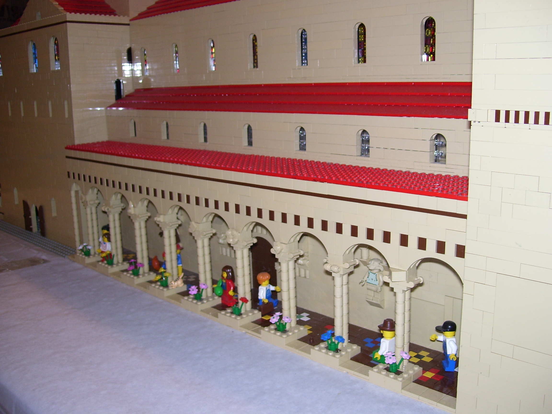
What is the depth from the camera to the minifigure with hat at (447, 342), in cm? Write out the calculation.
Edges: (445, 320), (448, 371)
Physical span across the view ≈ 4.3 cm
Span in the image = sqrt((448 - 445)^2 + (371 - 320)^2) = 51 px
Focal length ≈ 570 px
Depth = focal length * physical span / span in the image = 570 * 4.3 / 51 = 48.1 cm
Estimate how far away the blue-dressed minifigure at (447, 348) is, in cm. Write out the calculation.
Edges: (446, 320), (449, 372)
Physical span across the view ≈ 4.3 cm
Span in the image = sqrt((449 - 446)^2 + (372 - 320)^2) = 52 px
Depth = focal length * physical span / span in the image = 570 * 4.3 / 52 = 47.1 cm
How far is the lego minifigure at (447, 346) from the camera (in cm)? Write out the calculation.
Edges: (445, 320), (448, 371)
Physical span across the view ≈ 4.3 cm
Span in the image = sqrt((448 - 445)^2 + (371 - 320)^2) = 51 px
Depth = focal length * physical span / span in the image = 570 * 4.3 / 51 = 48.1 cm
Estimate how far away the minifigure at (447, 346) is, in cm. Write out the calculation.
Edges: (445, 320), (448, 371)
Physical span across the view ≈ 4.3 cm
Span in the image = sqrt((448 - 445)^2 + (371 - 320)^2) = 51 px
Depth = focal length * physical span / span in the image = 570 * 4.3 / 51 = 48.1 cm
